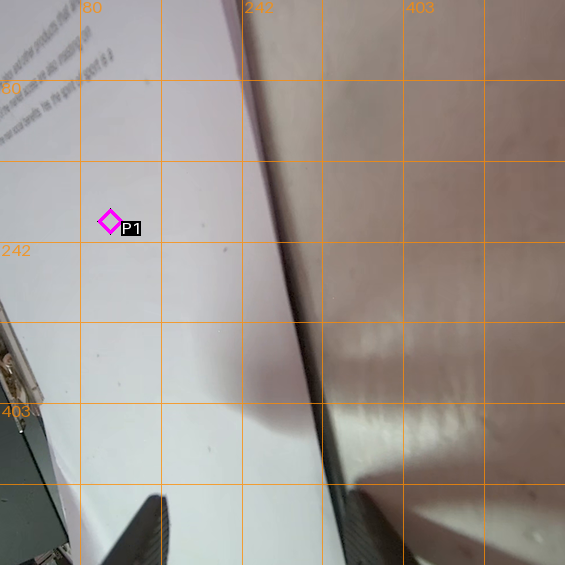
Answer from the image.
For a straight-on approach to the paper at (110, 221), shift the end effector 4.1 centimeters left and 5.5 centimeters up.
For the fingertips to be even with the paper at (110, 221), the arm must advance 4.9 centimeters.
